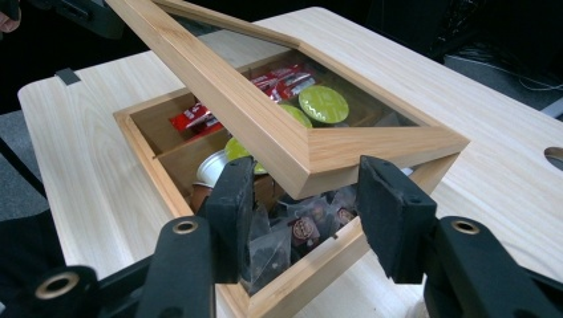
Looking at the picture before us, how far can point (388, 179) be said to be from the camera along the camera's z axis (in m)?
0.08

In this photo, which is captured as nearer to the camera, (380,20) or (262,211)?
(262,211)

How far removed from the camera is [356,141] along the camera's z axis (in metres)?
0.13

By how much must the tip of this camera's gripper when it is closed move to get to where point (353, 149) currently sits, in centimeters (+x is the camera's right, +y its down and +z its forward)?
(2.2, -1.3, 0.8)

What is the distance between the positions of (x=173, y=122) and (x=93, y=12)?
0.337 feet

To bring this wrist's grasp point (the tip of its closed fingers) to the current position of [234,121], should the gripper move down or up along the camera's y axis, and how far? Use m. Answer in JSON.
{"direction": "up", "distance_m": 0.023}

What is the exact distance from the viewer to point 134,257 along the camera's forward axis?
253mm

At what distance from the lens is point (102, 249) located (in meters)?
0.26

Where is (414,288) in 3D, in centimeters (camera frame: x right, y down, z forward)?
(11.6, 11.1, 24.6)

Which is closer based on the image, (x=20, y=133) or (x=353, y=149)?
(x=353, y=149)

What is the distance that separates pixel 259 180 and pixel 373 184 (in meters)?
0.14

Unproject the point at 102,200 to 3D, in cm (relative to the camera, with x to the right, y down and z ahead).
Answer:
(-18.0, 4.2, 29.1)

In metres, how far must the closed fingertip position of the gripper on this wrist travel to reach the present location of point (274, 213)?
0.15

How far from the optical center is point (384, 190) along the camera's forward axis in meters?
0.08

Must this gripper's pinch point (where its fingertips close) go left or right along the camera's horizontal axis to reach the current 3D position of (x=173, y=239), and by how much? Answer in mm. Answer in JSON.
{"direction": "left", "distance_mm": 33}

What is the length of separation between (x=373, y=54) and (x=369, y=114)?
29.0 cm

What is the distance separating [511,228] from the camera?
29.1 centimetres

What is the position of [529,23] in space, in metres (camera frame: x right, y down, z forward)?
(1.270, -0.699, 1.463)

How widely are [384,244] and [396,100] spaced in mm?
249

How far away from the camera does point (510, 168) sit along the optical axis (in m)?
0.35

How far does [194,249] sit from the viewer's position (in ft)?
0.20

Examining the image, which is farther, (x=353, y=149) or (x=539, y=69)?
(x=539, y=69)

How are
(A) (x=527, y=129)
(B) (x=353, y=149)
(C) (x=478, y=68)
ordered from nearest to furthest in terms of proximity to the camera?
1. (B) (x=353, y=149)
2. (A) (x=527, y=129)
3. (C) (x=478, y=68)

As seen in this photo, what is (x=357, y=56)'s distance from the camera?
0.52 m

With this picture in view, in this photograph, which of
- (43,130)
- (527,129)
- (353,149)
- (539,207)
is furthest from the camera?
(527,129)

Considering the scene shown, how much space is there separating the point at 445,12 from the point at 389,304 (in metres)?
1.72

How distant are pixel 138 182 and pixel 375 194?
286 millimetres
